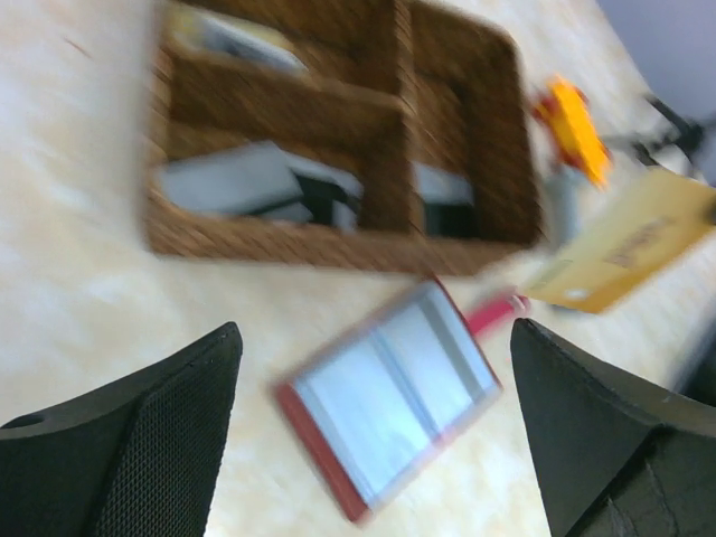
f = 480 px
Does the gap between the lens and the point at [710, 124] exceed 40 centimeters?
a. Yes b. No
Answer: a
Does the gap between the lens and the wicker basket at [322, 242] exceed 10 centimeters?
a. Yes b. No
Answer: a
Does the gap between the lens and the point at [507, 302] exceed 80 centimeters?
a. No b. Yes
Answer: a
